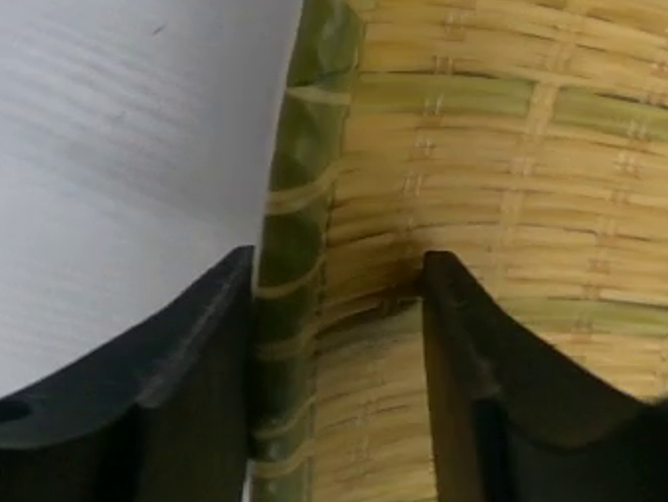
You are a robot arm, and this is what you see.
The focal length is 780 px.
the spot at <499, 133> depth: 0.15 meters
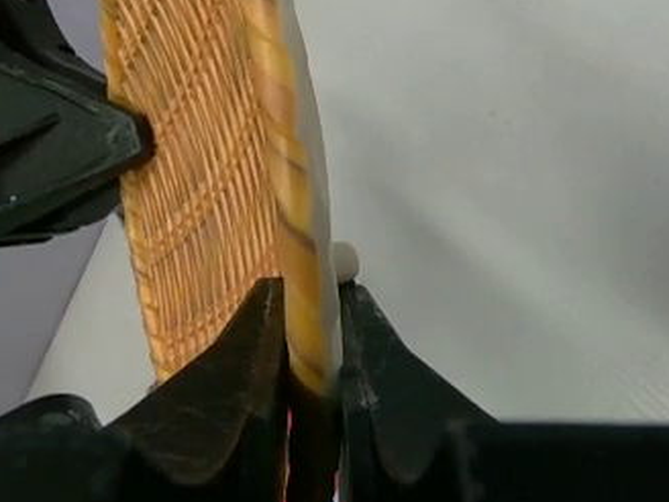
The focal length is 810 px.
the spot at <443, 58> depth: 0.44 meters
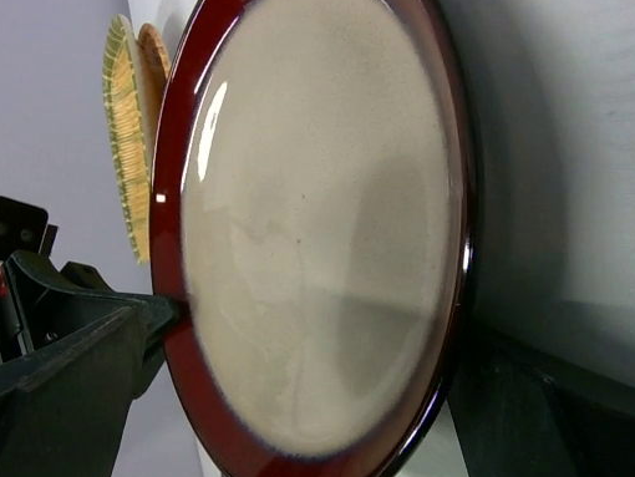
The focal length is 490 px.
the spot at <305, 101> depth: 0.18 meters
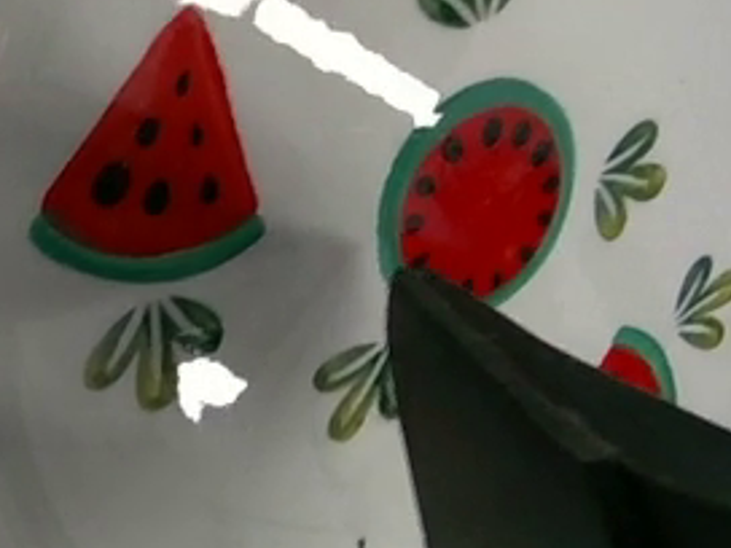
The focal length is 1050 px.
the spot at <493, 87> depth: 0.16 meters
